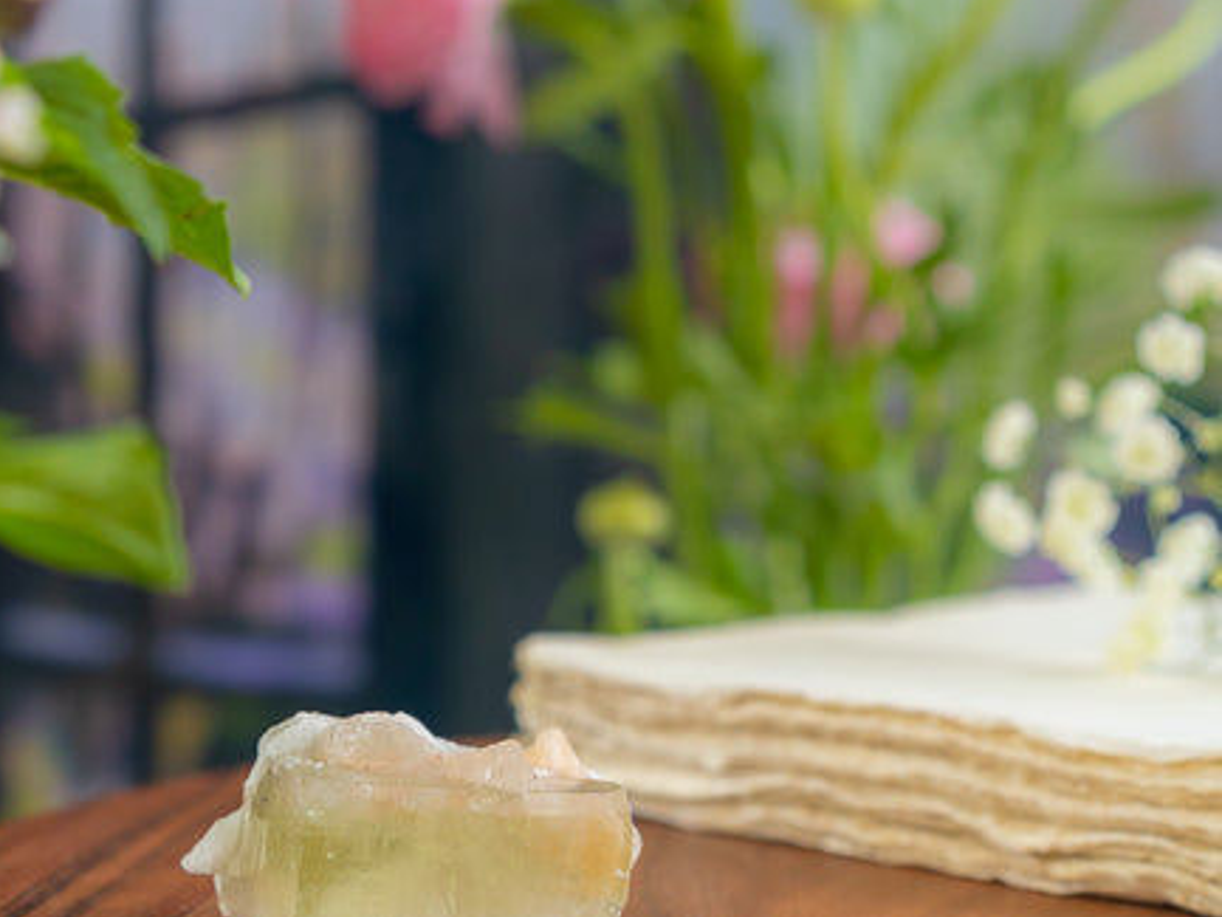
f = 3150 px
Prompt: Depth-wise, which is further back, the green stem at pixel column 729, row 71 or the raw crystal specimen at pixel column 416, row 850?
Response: The green stem.

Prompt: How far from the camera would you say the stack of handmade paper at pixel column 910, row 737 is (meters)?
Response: 0.388 m.

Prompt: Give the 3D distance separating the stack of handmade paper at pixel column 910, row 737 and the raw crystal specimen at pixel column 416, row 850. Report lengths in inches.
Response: 3.1 in.

